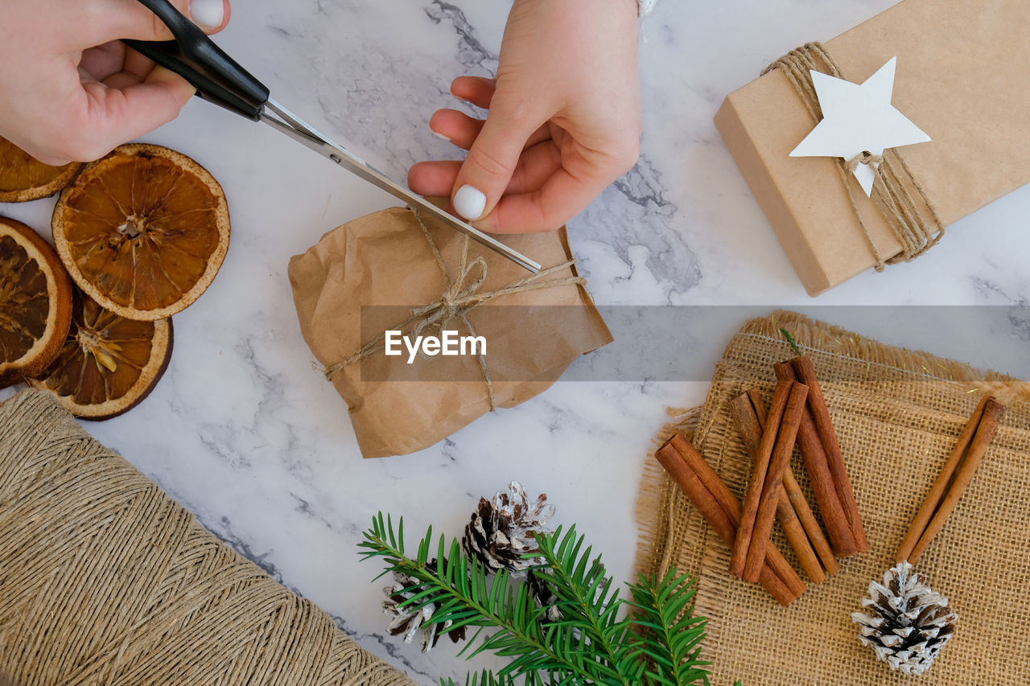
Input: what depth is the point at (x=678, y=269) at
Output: 39.7 cm.
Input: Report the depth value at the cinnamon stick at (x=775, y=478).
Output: 35.7 cm.
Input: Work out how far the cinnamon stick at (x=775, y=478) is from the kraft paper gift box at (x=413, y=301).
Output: 15.8 cm.
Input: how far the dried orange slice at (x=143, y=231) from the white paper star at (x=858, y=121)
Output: 29.1 cm.
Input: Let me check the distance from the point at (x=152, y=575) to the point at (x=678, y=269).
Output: 24.7 cm.
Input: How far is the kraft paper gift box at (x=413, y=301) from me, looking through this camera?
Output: 36.1 cm.
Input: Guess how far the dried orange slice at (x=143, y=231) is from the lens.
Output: 37.2 cm.
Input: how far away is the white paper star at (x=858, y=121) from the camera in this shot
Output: 36.1 cm.
